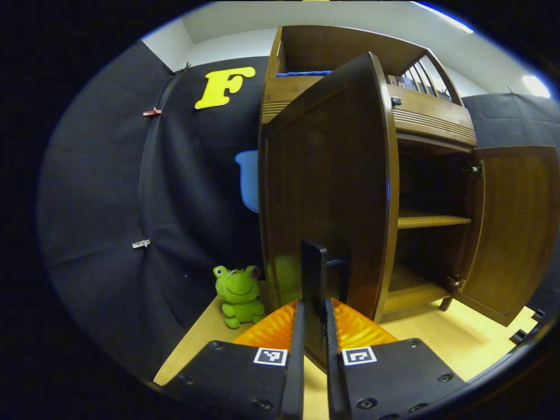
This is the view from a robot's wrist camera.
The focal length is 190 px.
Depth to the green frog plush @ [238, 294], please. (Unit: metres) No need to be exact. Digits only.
0.48
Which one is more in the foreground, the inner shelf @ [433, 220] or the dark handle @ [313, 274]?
dark handle
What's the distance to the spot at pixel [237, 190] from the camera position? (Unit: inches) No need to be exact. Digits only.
31
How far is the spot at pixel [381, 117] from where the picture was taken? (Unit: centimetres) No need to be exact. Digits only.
9
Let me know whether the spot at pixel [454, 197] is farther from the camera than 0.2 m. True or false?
true
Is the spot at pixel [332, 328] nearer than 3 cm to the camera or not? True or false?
false
